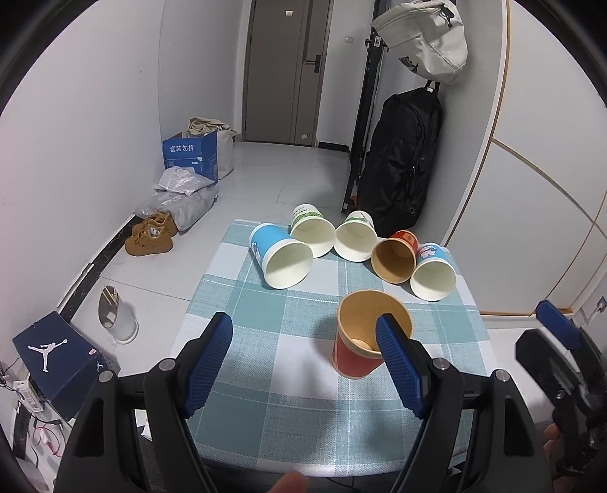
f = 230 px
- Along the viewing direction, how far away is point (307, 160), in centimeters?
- Approx. 207.7 centimeters.
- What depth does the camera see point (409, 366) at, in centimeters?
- Approx. 7.4 centimeters.
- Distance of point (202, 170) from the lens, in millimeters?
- Approx. 1254 millimeters.
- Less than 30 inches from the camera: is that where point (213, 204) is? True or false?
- False.
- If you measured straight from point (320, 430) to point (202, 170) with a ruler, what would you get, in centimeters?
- Approx. 142.7 centimeters.
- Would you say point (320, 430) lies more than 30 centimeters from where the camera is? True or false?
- False.
